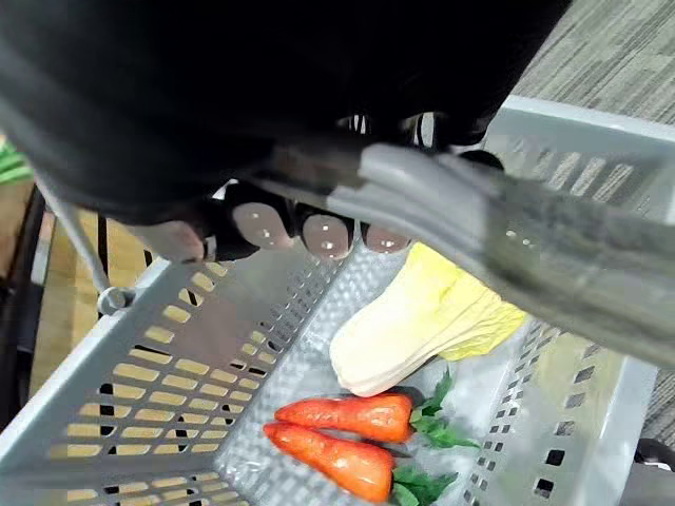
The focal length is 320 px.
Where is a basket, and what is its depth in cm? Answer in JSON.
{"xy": [149, 416], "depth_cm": 25.9}
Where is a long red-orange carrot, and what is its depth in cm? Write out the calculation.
Location: (360, 466)
Opposite edges: (266, 435), (391, 480)
Apparent span = √((391 - 266)² + (480 - 435)²) = 133 px
True span ≈ 12.4 cm
Depth = focal length · true span / apparent span = 320 · 12.4 / 133 = 29.8 cm
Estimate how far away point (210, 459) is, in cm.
30.1
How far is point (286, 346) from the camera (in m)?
0.355
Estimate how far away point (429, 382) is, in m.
0.306
